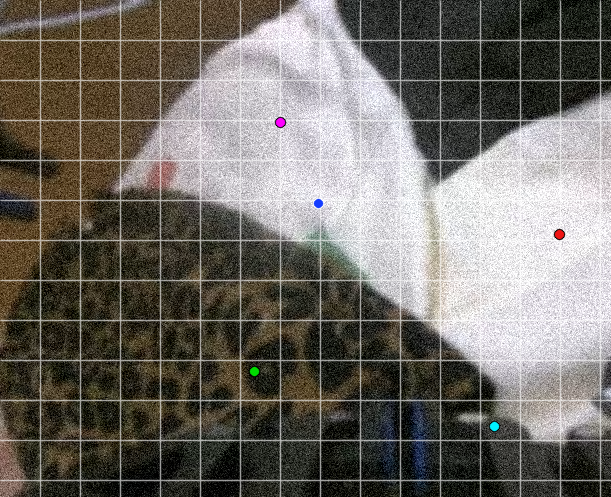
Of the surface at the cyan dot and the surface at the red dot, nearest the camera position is the surface at the cyan dot.
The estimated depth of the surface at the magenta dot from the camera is 33.2 centimeters.
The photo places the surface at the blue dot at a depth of 26.2 centimeters.
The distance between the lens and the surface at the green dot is 22.0 centimeters.
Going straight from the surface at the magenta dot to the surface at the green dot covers 17.0 centimeters.
